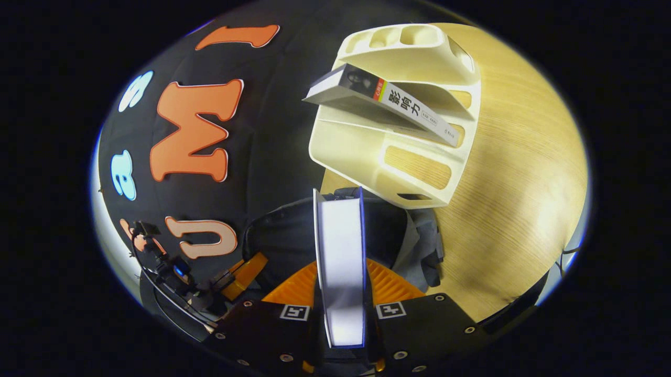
Operator: In the actual world, pixel column 306, row 311 is how far from pixel column 461, row 205?
Robot: 305 millimeters.
Operator: So how far away from us is pixel column 306, row 311 in this picture?
Robot: 63 millimeters.
Operator: What depth does the camera see pixel column 273, row 229 at?
Robot: 287 millimeters.
Operator: i need the depth for pixel column 407, row 176
Robot: 341 millimeters.
Operator: Would pixel column 290, row 130 be more than 1000 millimeters from the camera in this shot?
Robot: No.
Operator: So how far is pixel column 456, row 147 from pixel column 273, row 229?
Robot: 376 millimeters.
